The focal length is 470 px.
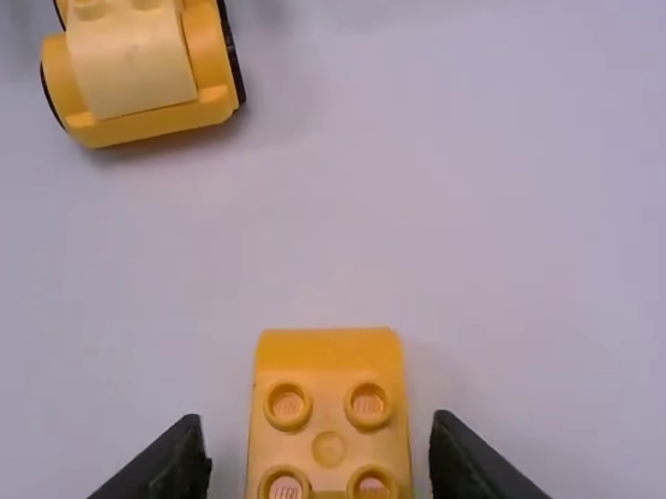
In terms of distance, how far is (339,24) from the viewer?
197mm

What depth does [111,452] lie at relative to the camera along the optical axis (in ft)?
0.354

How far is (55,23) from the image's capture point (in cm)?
20.4

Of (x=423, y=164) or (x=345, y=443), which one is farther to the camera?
(x=423, y=164)

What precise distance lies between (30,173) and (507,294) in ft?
0.518

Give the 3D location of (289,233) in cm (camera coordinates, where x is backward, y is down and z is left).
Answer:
(-14.1, -0.5, 1.3)

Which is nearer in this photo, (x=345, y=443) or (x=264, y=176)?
(x=345, y=443)

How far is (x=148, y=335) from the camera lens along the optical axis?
0.407 ft

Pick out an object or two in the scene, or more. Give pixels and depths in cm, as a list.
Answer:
- block (329, 448): 8.6 cm

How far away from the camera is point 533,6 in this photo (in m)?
0.200

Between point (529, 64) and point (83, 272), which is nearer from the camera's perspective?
point (83, 272)

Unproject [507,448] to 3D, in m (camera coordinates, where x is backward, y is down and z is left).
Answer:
(-0.108, 0.046, -0.040)

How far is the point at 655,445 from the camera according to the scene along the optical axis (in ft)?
0.352

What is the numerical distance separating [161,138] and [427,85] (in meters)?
0.097

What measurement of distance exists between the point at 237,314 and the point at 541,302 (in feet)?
0.269

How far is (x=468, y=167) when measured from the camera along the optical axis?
153 millimetres

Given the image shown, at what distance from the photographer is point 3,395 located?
11.6 cm
